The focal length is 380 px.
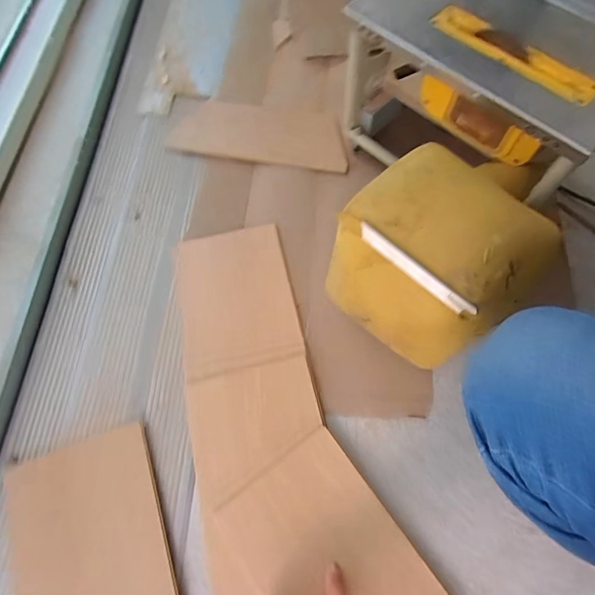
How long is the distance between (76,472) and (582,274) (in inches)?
37.22

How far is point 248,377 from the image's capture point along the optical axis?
63.3 centimetres

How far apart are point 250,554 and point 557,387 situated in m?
0.47

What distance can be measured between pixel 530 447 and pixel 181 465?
494mm

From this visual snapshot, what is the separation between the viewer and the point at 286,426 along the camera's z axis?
604 millimetres

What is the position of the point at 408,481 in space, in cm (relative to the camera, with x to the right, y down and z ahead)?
(17.1, 28.4, 58.9)

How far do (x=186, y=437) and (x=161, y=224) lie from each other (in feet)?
1.35

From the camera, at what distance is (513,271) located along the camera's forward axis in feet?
1.50

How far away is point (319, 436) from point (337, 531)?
0.13 meters

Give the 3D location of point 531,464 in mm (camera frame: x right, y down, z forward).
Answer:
(181, 129, 295)

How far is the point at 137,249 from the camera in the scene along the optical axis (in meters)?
0.74

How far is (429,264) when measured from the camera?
1.441ft

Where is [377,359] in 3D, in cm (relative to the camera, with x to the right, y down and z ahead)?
(13.8, 10.6, 65.7)

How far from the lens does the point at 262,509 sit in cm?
55.8

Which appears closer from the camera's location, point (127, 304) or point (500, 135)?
point (500, 135)

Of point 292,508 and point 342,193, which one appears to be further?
point 342,193

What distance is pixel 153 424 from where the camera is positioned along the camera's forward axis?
2.029 feet

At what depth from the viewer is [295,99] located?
2.860 feet

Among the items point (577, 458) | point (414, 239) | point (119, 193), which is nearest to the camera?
point (577, 458)

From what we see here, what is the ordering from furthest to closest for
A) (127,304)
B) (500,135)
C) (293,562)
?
(127,304) > (500,135) > (293,562)

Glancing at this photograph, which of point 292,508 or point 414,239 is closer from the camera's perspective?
point 414,239

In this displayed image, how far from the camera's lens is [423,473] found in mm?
593

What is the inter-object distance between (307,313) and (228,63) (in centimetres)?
72.2
